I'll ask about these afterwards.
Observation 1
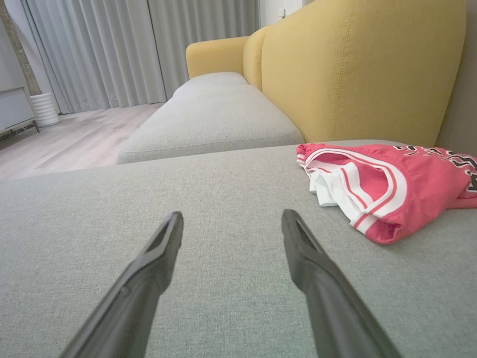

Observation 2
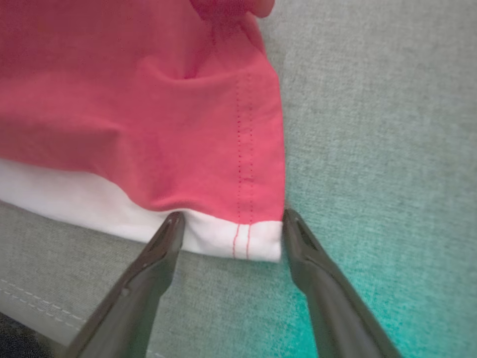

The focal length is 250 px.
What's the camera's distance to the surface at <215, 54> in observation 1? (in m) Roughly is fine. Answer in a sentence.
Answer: Its depth is about 2.7 m.
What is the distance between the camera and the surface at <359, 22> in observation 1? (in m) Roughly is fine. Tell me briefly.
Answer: Somewhere near 0.5 m.
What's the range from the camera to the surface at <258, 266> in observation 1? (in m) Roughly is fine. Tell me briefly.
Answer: About 0.2 m from the camera.
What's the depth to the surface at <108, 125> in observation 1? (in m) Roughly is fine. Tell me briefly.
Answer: 2.7 m, roughly.
